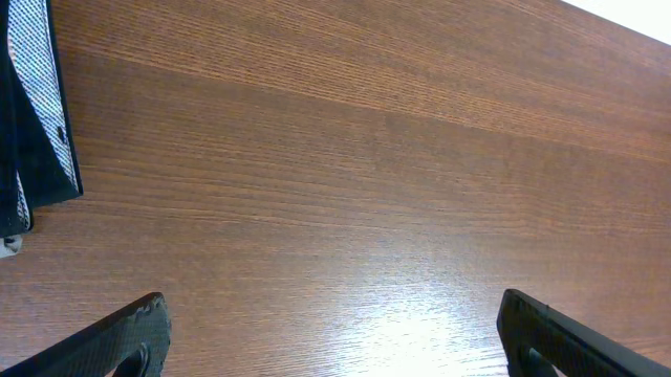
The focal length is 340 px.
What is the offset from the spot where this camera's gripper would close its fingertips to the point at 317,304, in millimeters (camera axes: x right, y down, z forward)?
(-17, 66, 199)

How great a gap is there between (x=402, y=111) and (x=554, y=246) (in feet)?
0.828

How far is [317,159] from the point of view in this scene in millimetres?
281

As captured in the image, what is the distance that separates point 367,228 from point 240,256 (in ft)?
0.362

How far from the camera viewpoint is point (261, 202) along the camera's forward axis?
0.268m

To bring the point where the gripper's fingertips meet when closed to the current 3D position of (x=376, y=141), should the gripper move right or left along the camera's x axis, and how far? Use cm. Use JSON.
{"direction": "right", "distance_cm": 3.5}

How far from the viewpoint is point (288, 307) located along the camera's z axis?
285 millimetres

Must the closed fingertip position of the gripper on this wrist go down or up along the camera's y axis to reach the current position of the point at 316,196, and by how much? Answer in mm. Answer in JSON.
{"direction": "up", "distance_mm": 28}

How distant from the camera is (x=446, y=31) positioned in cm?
31.2

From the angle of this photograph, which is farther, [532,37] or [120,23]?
[532,37]

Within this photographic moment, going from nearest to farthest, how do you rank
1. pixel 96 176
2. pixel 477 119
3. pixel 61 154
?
pixel 61 154 < pixel 96 176 < pixel 477 119

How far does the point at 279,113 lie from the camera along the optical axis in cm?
26.6

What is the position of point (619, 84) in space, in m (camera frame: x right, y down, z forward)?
(0.338, -0.126, 0.404)

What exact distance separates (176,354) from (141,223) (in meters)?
0.104

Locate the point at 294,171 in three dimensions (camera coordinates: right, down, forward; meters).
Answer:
(-0.035, -0.015, 0.275)

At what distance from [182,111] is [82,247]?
0.115 m

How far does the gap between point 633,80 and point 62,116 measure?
22.65 inches

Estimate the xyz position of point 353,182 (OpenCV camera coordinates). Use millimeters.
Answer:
(14, -6, 295)

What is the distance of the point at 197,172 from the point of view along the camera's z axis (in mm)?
250

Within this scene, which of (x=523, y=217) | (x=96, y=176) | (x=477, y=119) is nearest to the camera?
(x=96, y=176)

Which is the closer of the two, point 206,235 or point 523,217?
point 206,235

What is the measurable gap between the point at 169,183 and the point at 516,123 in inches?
13.11

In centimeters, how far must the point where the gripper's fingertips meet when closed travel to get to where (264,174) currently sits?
18.6

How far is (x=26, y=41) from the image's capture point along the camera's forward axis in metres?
0.194

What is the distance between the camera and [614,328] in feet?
1.474

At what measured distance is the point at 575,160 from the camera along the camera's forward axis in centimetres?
39.0

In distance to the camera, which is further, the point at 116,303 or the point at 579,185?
the point at 579,185
